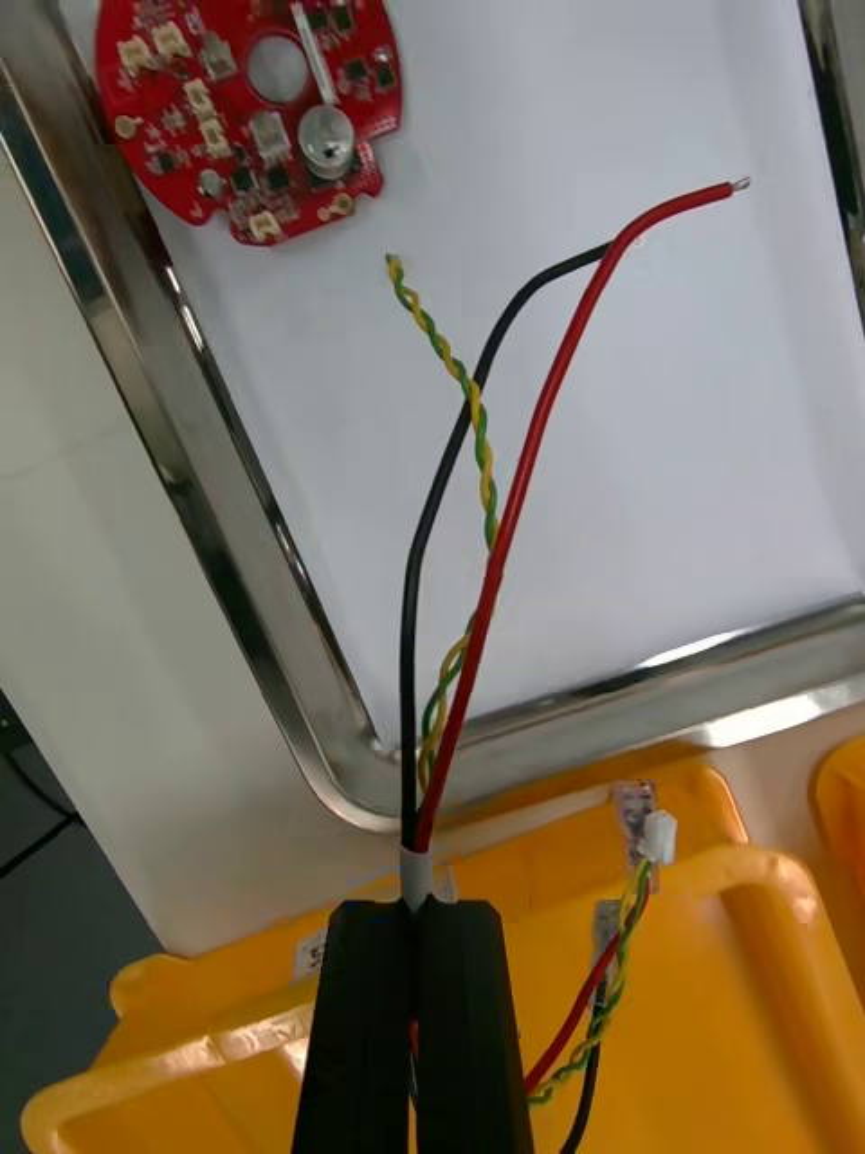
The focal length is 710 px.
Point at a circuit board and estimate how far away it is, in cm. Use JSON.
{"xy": [184, 101], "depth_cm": 21.4}
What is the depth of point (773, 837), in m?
0.300
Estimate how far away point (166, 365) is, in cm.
23.1
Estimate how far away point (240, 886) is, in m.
0.316
